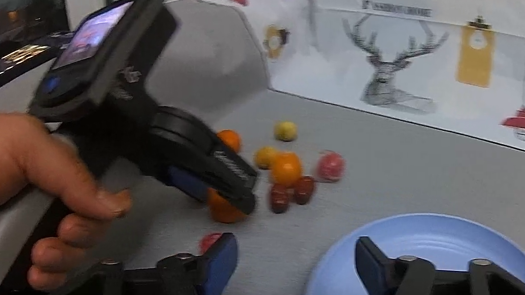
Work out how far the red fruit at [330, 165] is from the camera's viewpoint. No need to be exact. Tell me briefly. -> Close to 352 millimetres.
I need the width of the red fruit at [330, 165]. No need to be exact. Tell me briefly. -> 29 millimetres or so.
